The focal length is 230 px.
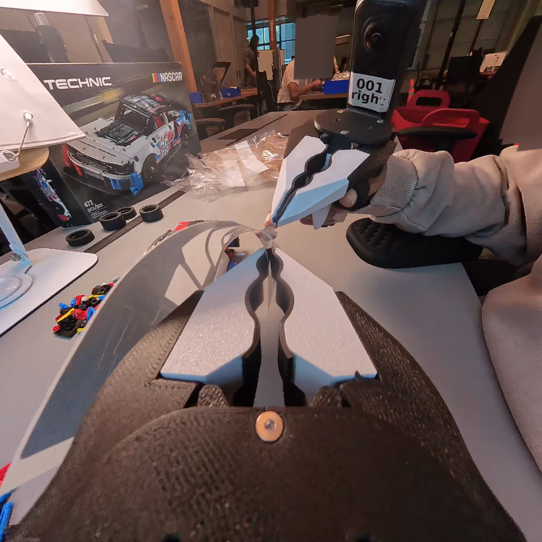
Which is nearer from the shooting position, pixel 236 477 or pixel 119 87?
pixel 236 477

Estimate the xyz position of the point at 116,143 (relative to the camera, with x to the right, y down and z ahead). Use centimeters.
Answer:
(-33.6, -27.6, 49.4)

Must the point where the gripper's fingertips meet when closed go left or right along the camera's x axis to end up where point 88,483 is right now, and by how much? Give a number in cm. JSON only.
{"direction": "left", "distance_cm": 3.4}

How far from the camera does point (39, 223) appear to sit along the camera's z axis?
6.206ft

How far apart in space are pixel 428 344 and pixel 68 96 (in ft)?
2.218

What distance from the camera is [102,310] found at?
91 mm

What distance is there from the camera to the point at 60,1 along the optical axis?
40.1 centimetres

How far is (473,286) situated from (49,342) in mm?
517

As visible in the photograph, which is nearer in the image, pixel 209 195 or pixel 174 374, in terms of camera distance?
pixel 174 374

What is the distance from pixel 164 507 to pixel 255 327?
0.154ft

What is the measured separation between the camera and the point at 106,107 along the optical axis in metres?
0.461

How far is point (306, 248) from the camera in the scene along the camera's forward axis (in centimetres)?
37.4

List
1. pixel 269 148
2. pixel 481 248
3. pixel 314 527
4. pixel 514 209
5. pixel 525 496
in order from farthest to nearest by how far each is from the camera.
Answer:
1. pixel 269 148
2. pixel 481 248
3. pixel 514 209
4. pixel 525 496
5. pixel 314 527

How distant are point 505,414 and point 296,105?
317.4 cm

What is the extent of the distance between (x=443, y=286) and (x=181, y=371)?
0.336 meters

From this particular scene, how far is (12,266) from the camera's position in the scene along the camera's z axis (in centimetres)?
37.7

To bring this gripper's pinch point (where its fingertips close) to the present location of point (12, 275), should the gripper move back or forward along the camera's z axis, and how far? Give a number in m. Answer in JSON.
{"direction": "forward", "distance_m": 0.204}

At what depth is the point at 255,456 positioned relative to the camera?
4.5 centimetres

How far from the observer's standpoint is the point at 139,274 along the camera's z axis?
10.3 cm

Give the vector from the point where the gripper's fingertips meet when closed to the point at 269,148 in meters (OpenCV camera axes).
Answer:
(-0.004, -0.330, 0.487)

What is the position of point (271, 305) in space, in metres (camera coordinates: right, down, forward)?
(0.001, 0.043, 0.287)

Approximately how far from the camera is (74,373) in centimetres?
8.6

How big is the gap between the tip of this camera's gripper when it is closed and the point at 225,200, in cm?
43.7

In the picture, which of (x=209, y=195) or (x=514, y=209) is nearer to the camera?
(x=514, y=209)

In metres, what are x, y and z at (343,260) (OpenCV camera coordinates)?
(0.111, -0.017, 0.346)

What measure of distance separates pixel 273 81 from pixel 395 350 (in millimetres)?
3047

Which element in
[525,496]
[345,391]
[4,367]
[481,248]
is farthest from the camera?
[481,248]
